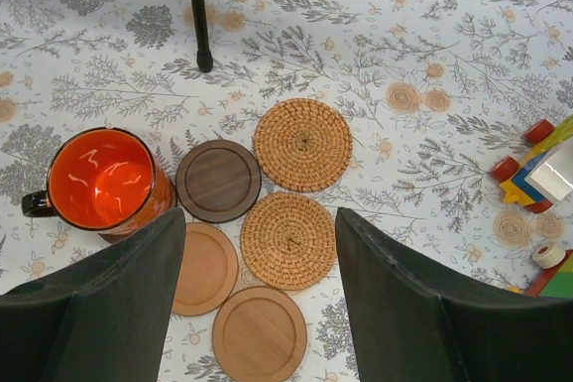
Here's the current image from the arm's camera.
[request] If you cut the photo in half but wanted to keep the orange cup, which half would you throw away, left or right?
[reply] Right
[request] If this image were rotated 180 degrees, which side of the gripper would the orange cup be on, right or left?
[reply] Right
